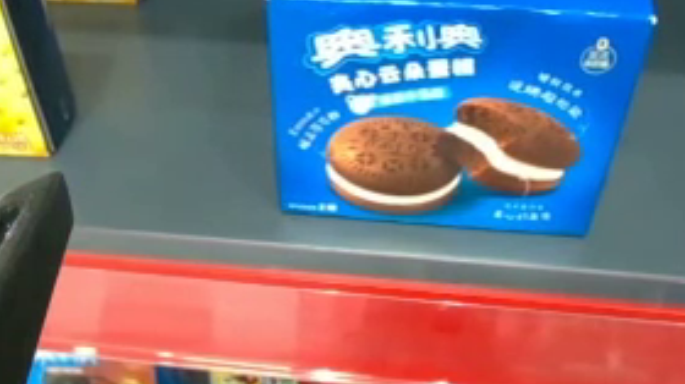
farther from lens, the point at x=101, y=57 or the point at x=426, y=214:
point at x=101, y=57
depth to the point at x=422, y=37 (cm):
22.3
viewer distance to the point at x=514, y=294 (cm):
25.5
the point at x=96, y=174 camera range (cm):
28.6
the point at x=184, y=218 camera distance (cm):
26.9
